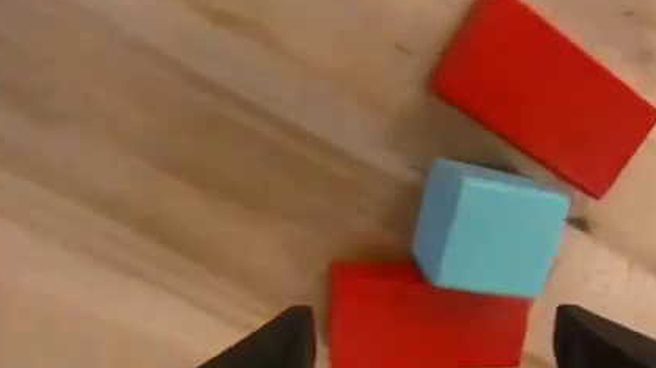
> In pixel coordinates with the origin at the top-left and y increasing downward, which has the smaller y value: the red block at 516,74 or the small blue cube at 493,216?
The red block.
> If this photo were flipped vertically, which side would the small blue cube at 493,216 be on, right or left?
Right.
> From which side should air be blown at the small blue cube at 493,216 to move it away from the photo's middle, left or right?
Left.
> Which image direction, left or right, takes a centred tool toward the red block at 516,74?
Right.
